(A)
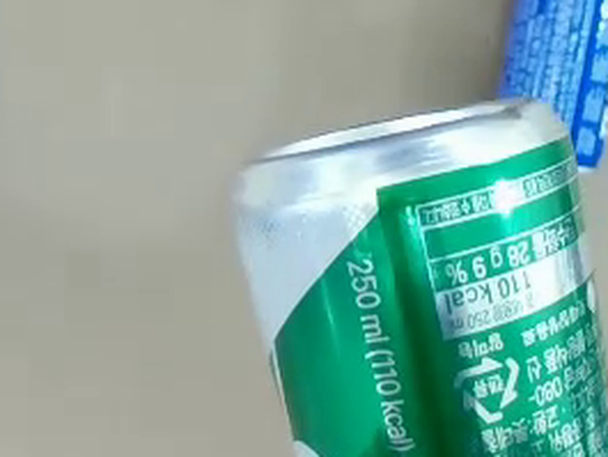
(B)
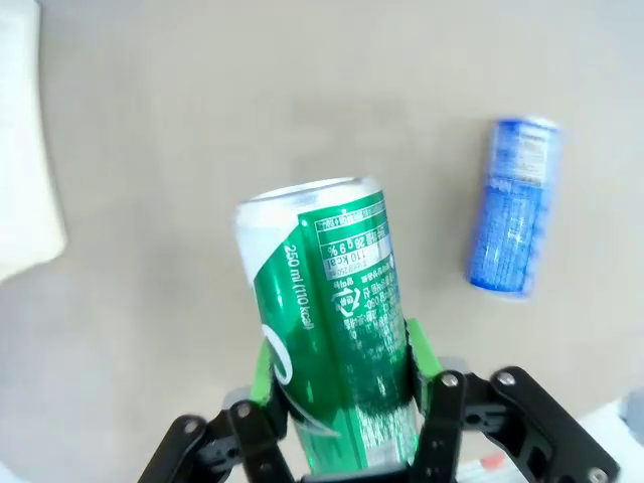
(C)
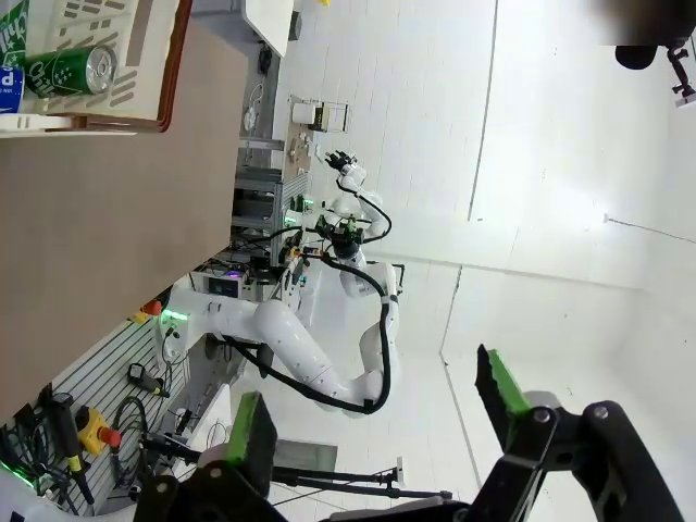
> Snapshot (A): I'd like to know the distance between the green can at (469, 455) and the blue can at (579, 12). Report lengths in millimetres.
275
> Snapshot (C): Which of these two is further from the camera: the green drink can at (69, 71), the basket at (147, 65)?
basket
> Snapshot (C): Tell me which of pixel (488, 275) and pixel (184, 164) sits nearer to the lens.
pixel (184, 164)
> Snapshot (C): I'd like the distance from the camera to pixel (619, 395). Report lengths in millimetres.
3705
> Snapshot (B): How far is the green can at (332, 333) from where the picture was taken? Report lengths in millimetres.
107
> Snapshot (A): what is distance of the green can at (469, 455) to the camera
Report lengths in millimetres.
106
